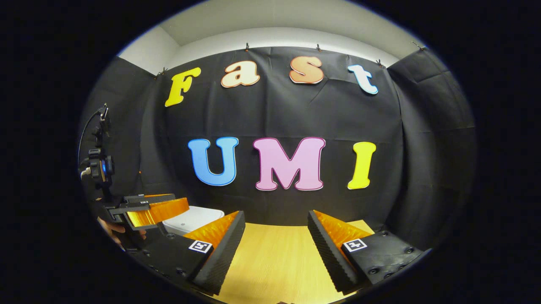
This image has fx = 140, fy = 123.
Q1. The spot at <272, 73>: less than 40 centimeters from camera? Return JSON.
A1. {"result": false}

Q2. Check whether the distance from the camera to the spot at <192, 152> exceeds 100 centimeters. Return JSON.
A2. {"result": false}

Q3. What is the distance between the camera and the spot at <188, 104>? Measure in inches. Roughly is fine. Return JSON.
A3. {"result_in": 28}

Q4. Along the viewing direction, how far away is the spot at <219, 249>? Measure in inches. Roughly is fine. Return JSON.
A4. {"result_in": 3}

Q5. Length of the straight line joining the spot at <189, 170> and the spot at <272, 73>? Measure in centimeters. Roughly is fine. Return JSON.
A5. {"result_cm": 84}

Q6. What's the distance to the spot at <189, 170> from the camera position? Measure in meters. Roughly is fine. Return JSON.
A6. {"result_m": 0.76}

